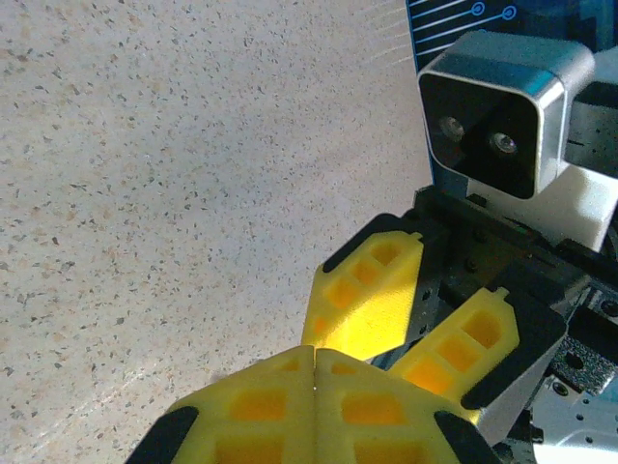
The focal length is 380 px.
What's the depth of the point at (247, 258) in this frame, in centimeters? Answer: Roughly 25.7 centimeters
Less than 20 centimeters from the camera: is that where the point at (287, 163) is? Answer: No
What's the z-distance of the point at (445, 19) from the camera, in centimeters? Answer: Roughly 57.4 centimeters
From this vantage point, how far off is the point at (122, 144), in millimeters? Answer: Roughly 186 millimeters
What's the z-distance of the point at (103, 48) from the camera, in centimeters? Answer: Roughly 18.0 centimeters
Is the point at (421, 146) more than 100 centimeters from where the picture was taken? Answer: No
